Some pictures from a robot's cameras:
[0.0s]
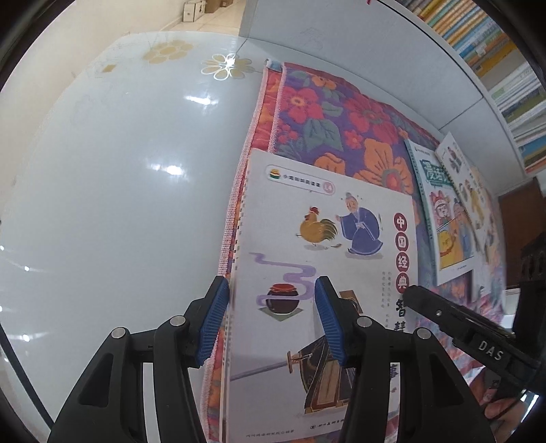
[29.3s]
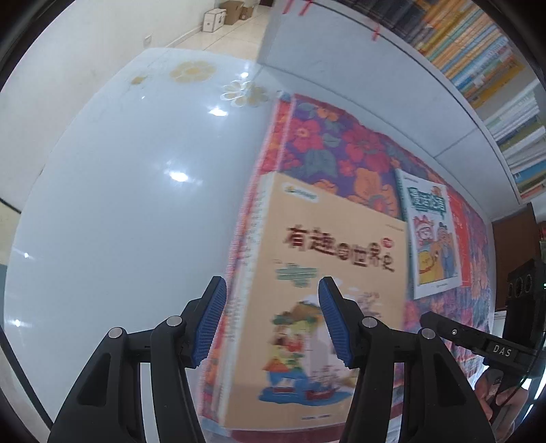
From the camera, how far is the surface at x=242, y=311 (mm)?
143 millimetres.
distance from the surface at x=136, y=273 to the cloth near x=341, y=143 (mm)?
Close to 322 millimetres.
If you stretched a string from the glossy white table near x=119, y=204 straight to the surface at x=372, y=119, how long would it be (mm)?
The distance is about 471 millimetres.
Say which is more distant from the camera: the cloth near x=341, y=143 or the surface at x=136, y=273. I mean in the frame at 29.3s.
The more distant is the cloth near x=341, y=143.
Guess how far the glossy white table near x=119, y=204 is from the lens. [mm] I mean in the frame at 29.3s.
Estimated at 197 millimetres.
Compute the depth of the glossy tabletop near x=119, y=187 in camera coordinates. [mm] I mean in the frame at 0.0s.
It's 161 millimetres away.
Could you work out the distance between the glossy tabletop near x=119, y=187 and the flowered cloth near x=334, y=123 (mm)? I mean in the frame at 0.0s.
Looks like 246 millimetres.
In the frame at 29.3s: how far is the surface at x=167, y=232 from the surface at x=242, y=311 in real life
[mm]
123 millimetres or so.
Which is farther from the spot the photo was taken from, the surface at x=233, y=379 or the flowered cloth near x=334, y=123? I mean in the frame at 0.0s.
I think the flowered cloth near x=334, y=123.
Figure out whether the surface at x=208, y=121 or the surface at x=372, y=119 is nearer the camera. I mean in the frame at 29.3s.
The surface at x=208, y=121 is nearer.
